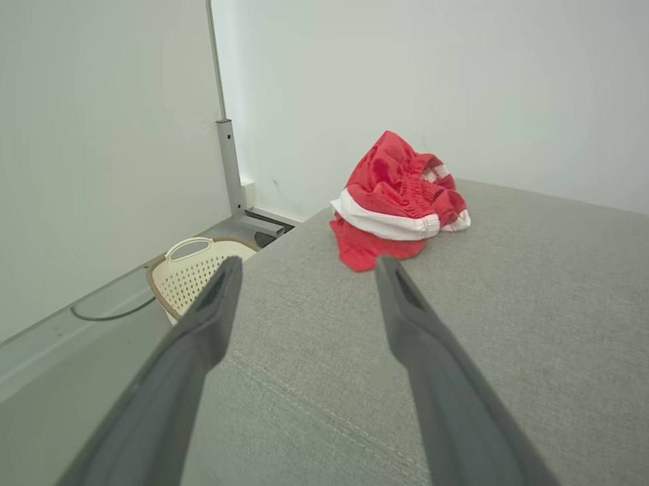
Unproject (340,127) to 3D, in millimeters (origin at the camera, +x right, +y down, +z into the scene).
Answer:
(38, -292, 838)

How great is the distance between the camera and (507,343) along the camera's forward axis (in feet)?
0.849

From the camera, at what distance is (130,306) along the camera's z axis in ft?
2.826

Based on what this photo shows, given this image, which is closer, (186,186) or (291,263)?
(291,263)

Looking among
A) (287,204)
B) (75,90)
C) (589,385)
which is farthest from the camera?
(287,204)

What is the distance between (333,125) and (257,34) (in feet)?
1.052

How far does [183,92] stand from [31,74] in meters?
0.316

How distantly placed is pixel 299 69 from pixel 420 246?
681mm

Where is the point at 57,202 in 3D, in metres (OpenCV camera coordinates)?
(-0.534, -0.083, 0.614)

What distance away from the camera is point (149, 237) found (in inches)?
31.72

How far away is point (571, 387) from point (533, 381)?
0.024 metres

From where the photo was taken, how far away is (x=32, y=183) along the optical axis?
572 millimetres

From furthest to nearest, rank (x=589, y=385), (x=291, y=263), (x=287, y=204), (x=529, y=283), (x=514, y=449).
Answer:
1. (x=287, y=204)
2. (x=291, y=263)
3. (x=529, y=283)
4. (x=589, y=385)
5. (x=514, y=449)

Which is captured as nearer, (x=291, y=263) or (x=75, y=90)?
(x=291, y=263)

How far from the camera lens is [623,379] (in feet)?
0.747

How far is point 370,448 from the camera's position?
213 mm

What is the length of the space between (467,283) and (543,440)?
0.141 m

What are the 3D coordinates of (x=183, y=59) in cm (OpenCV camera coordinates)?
(-33.8, -44.1, 77.1)

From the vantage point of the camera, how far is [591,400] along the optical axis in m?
0.219

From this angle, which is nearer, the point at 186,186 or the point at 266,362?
the point at 266,362

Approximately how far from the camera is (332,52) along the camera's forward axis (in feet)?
2.550

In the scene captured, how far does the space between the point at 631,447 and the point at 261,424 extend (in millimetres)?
242

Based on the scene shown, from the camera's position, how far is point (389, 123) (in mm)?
769
